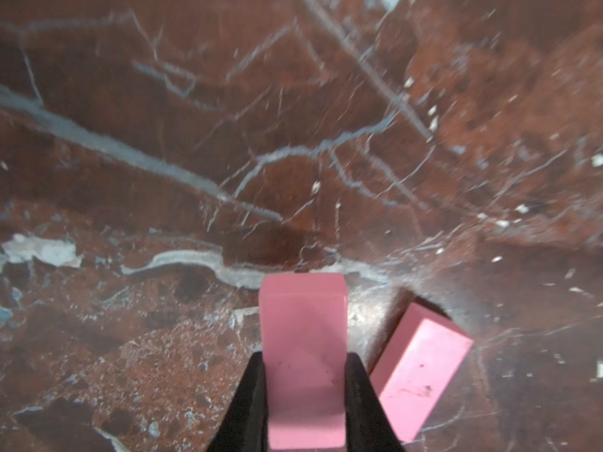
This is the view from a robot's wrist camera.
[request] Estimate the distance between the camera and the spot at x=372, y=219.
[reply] Estimated at 120 mm.
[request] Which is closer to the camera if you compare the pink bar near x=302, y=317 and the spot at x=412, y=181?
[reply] The pink bar near x=302, y=317 is closest.
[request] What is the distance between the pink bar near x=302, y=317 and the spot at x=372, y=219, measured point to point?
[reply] Straight line: 59 mm.
